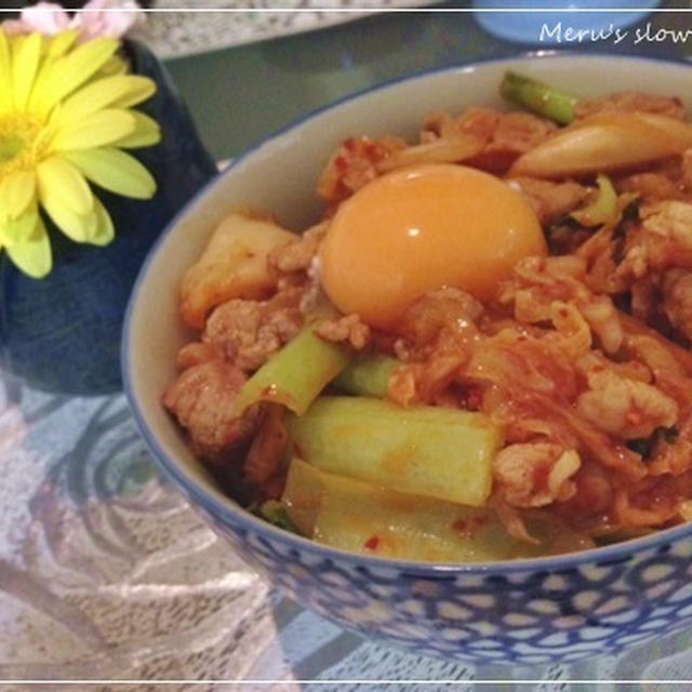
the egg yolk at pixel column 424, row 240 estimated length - 4 centimetres
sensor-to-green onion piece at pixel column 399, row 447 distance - 30 centimetres
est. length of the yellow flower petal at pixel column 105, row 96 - 2 centimetres
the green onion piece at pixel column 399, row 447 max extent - 4 centimetres
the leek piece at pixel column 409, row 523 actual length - 5 centimetres
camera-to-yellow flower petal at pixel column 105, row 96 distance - 37 centimetres
